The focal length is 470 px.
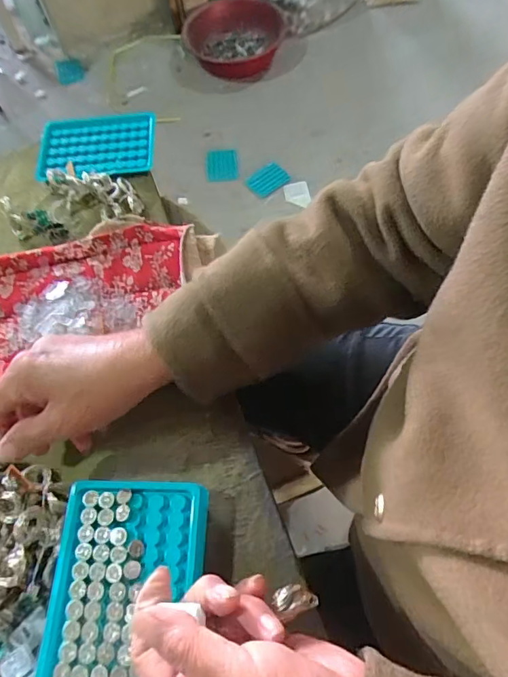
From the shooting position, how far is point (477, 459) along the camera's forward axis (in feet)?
0.783

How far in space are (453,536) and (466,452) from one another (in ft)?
0.143

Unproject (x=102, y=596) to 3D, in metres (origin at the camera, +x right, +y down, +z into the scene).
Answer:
(-0.099, 0.168, 0.306)

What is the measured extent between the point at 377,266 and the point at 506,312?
0.119 meters

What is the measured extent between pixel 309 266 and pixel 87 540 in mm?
241

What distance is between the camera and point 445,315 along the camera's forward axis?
0.250 m

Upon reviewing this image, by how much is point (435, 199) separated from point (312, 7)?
1716mm

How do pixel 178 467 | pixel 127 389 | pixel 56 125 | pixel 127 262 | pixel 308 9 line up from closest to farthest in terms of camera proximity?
pixel 127 389
pixel 178 467
pixel 127 262
pixel 56 125
pixel 308 9

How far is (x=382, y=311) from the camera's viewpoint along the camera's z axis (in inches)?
13.03

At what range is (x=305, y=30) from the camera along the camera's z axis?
65.63 inches

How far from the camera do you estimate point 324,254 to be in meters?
0.309

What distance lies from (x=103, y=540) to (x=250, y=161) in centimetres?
132.2

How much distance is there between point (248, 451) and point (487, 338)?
22.1 cm

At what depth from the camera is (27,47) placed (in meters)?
1.784

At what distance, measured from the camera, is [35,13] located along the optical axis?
1.704 metres

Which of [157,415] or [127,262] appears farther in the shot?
[127,262]

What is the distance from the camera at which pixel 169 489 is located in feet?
1.127

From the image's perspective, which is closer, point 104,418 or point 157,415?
point 104,418

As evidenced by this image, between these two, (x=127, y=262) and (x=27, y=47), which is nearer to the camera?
(x=127, y=262)

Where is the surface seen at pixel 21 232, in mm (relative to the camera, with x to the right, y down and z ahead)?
(-236, -108, 477)

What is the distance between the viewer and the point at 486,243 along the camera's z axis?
0.655 ft

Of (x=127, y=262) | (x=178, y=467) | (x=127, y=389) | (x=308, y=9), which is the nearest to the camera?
(x=127, y=389)

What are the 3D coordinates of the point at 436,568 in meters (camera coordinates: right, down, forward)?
(0.086, 0.109, 0.222)
